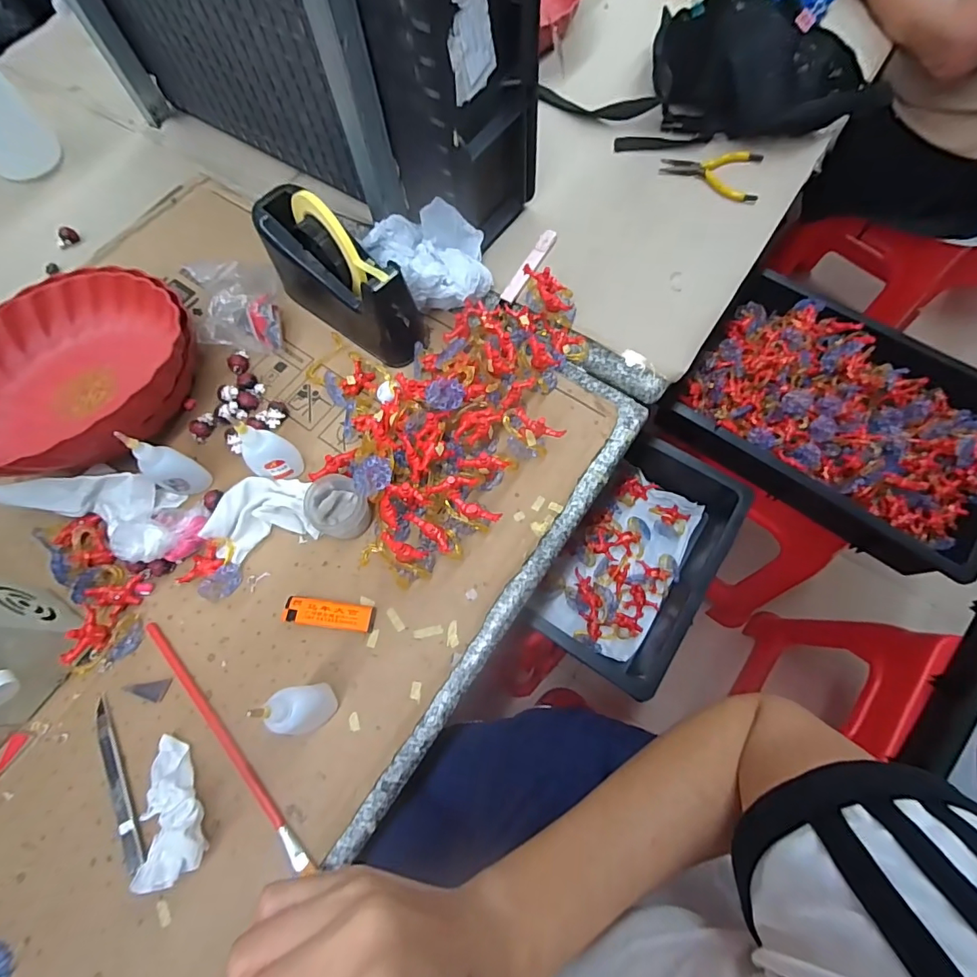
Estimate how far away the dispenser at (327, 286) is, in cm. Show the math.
Edges: (253, 204), (415, 352)
Real span across the view ≈ 23.3 cm
Span in the image = √((415 − 253)² + (352 − 204)²) = 219 px
Focal length ≈ 480 px
Depth = focal length × real span ÷ span in the image = 480 × 23.3 ÷ 219 = 51.1 cm
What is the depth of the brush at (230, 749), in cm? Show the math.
Edges: (149, 622), (308, 874)
Real span across the view ≈ 25.6 cm
Span in the image = √((308 − 149)² + (874 − 622)²) = 298 px
Depth = focal length × real span ÷ span in the image = 480 × 25.6 ÷ 298 = 41.2 cm
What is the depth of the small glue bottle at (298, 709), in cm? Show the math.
Edges: (246, 715), (338, 702)
Real span across the view ≈ 7.0 cm
Span in the image = √((338 − 246)² + (715 − 702)²) = 93 px
Depth = focal length × real span ÷ span in the image = 480 × 7.0 ÷ 93 = 36.1 cm
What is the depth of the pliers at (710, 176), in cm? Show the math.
Edges: (659, 171), (763, 157)
Real span across the view ≈ 13.4 cm
Span in the image = √((763 − 659)² + (171 − 157)²) = 105 px
Depth = focal length × real span ÷ span in the image = 480 × 13.4 ÷ 105 = 61.3 cm
